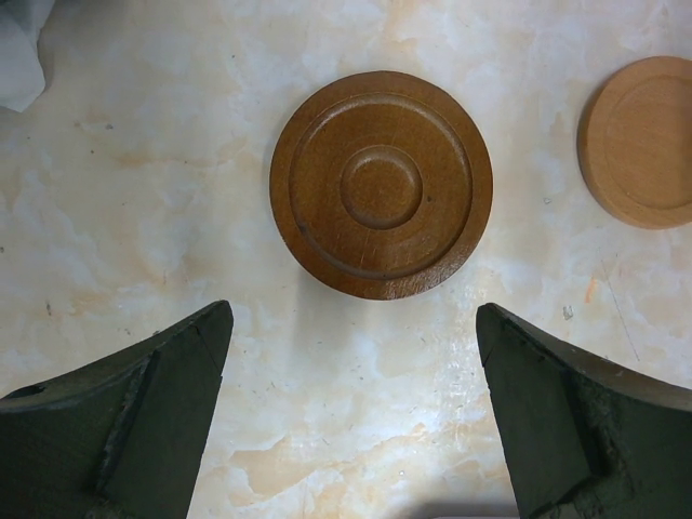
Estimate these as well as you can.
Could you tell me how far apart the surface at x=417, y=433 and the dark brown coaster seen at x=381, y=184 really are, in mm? 131mm
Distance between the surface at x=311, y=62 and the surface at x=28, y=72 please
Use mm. 125mm
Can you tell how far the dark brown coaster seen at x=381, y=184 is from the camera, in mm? 210mm
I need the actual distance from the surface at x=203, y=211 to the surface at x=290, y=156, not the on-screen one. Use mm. 50mm
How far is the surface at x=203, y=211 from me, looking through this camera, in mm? 206mm
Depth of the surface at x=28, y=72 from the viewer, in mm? 182mm
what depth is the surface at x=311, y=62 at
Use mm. 207mm
